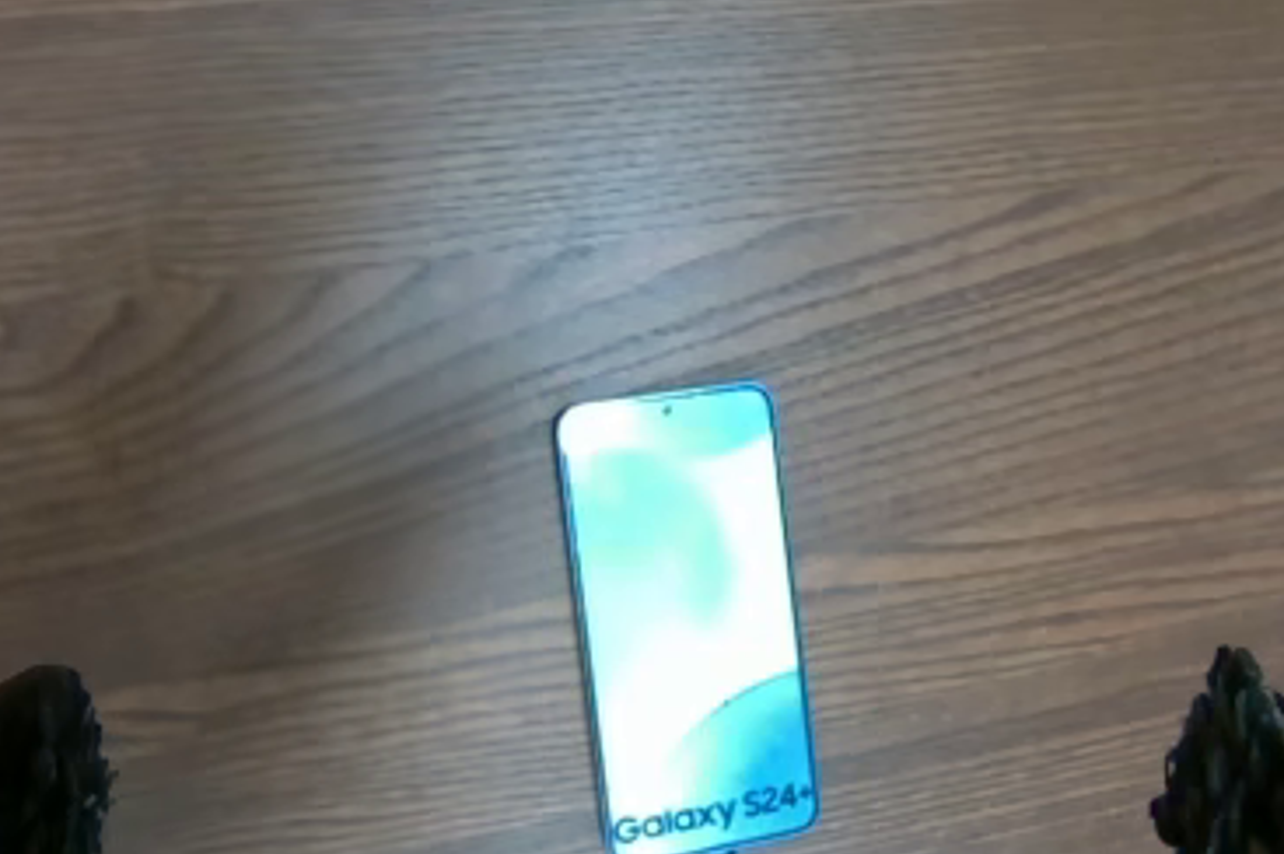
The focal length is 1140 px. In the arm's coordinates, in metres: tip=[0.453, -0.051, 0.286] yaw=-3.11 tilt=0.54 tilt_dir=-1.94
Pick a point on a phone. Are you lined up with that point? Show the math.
Phone: pixel (704, 761)
Where the gripper would land: (451, 465)
Gap right in the image ≈ 0.087 m
Gap up in the image ≈ -0.102 m
Image right, in the arm's axes = (cos(yaw), sin(yaw)) = (cos(-3.11), sin(-3.11)) = (-1.000, -0.032)
Image up, in the arm's axes = (-sin(yaw), cos(yaw)) = (0.032, -1.000)
Move = gap right · image right + gap up · image up = 0.087 · (-1.000, -0.032) + (-0.102) · (0.032, -1.000) = (-0.090, 0.099) m
Goal = tip + move = (0.453, -0.051) + (-0.090, 0.099) = (0.363, 0.048) m
Distance to move = √((-0.090)² + 0.099²) = 0.134 m
Lined up (within 0.02 m)? 0.134 ≥ 0.02, so no
